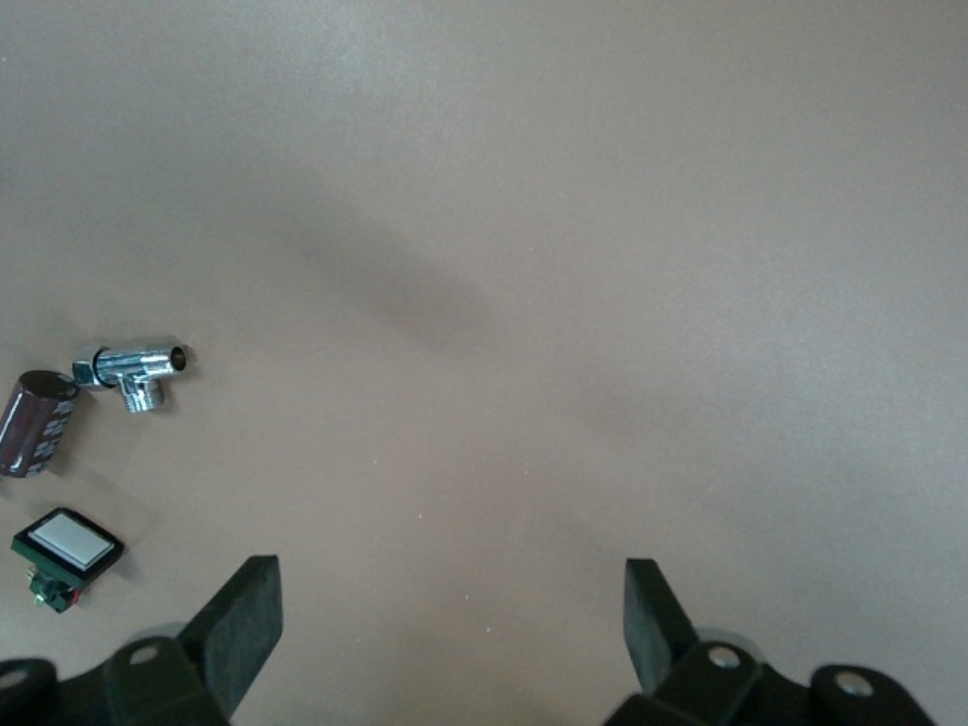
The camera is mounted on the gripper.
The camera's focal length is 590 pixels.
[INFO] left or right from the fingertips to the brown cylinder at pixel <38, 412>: left
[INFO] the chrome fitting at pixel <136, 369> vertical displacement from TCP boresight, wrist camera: up: 1.9 inches
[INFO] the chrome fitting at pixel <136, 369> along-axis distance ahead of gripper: 6.6 inches
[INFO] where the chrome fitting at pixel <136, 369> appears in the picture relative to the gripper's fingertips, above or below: above
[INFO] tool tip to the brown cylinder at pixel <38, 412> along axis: 6.8 inches
